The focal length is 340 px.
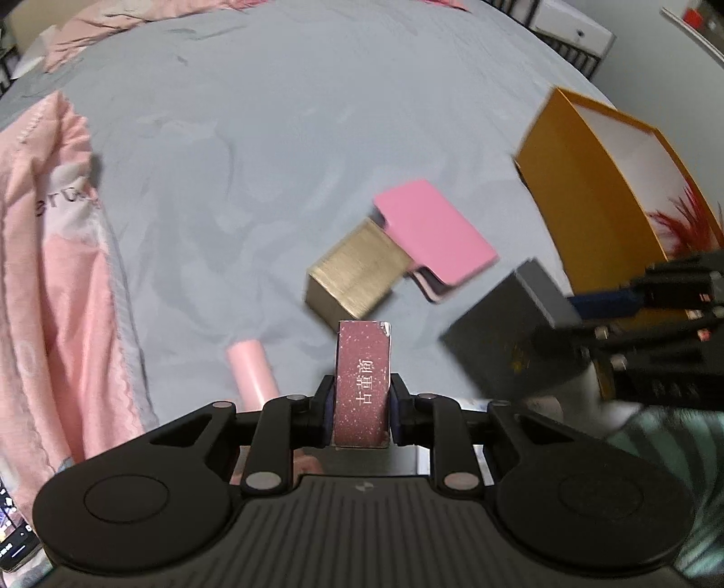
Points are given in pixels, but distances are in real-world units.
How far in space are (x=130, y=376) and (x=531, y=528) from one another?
0.760ft

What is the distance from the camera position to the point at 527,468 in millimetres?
60

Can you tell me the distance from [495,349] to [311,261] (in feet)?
0.467

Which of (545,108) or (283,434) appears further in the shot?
(545,108)

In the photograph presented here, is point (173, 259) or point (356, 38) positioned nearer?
point (173, 259)

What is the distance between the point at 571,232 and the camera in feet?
0.879

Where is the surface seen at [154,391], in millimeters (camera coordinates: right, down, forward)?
(-147, 57, 188)

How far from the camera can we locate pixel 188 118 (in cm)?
29.3

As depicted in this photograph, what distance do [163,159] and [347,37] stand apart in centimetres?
36.4

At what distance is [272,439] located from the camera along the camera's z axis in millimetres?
77

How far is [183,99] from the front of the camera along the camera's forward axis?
1.005 feet

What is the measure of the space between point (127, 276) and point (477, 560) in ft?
0.920

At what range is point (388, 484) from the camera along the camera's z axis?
61 mm

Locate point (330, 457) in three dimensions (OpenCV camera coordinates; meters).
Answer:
(-0.025, 0.093, 0.192)

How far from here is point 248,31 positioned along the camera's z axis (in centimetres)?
40.0

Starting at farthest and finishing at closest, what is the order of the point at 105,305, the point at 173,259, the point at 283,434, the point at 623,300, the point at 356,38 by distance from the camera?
the point at 356,38, the point at 173,259, the point at 105,305, the point at 623,300, the point at 283,434

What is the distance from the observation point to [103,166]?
25.4 cm

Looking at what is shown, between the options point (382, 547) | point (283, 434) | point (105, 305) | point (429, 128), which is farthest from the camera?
point (429, 128)

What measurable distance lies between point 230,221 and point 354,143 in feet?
0.471

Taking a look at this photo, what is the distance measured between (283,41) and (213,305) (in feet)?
1.453

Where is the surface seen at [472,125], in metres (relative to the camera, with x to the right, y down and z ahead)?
(0.120, -0.215, 0.348)

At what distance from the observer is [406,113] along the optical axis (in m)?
0.336

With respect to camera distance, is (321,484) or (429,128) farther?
(429,128)
